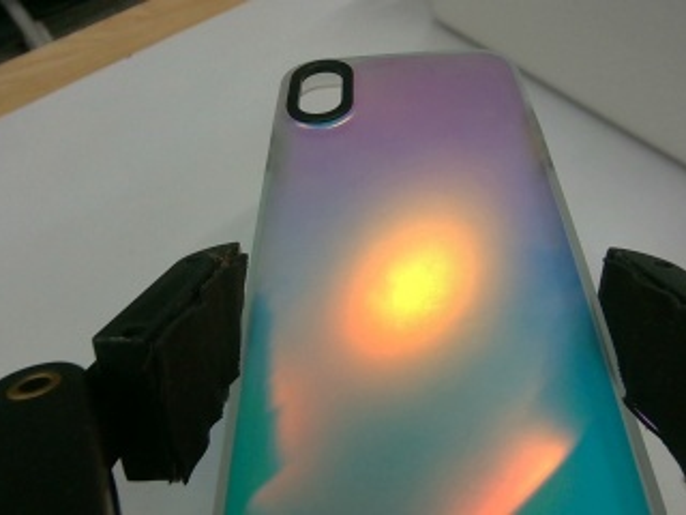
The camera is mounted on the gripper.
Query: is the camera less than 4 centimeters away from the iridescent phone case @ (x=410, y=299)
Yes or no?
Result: no
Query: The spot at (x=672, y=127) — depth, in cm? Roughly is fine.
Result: 21
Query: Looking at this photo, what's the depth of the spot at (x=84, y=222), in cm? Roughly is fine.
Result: 24
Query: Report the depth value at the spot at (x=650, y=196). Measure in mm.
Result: 212
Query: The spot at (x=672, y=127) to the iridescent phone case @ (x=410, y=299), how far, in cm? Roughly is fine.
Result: 20
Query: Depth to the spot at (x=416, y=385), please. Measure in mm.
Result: 74
